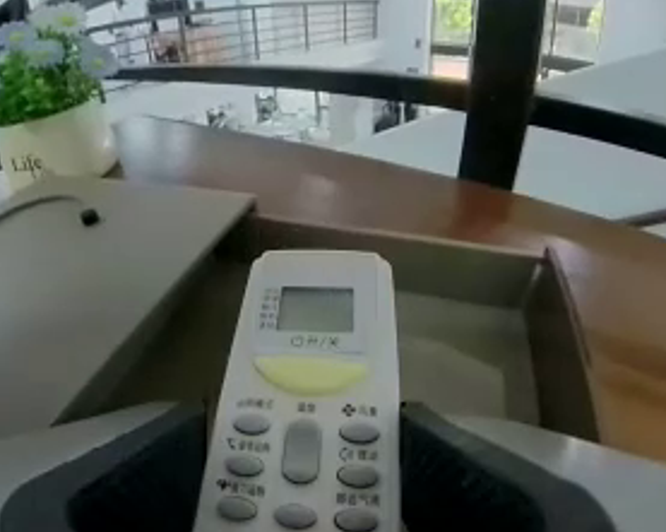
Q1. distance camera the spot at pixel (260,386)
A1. 9.9 cm.

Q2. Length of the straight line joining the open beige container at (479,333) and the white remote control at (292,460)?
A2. 10.6 cm.

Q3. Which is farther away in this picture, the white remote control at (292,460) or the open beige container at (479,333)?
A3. The open beige container.

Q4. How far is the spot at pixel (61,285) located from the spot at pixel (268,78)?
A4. 42.7 cm.

